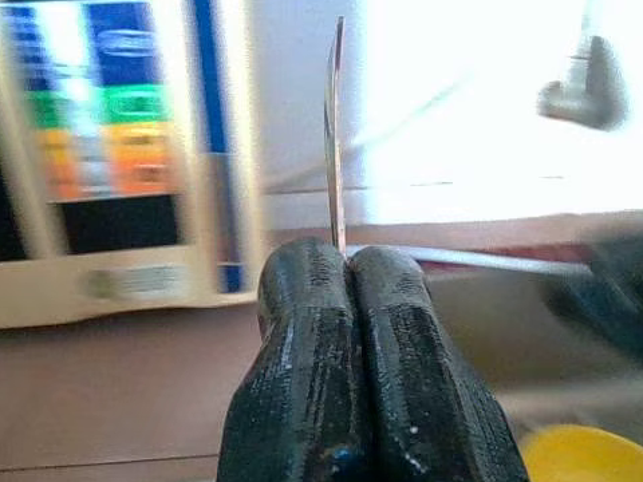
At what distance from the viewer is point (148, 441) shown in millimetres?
261

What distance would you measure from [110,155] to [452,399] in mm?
265

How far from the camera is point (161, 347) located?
0.329m

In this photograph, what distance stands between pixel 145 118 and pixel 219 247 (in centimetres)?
8.4

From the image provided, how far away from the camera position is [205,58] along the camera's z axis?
27.6 cm

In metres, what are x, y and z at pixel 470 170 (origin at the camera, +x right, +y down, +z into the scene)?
(0.137, -0.065, 0.497)

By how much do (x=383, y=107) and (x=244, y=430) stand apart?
0.430 metres

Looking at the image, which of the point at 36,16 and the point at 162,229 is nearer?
the point at 36,16

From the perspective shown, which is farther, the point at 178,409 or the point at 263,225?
the point at 263,225

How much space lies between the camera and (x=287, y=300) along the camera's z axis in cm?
7.8

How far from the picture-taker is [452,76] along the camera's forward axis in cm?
46.2

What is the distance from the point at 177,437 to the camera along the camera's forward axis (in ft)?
0.867

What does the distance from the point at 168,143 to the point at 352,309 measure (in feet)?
0.773

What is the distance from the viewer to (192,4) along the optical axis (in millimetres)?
265

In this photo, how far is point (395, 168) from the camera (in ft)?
1.594

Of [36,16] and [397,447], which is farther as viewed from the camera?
[36,16]

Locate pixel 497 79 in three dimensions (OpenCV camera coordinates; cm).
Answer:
(15.3, -14.0, 46.8)
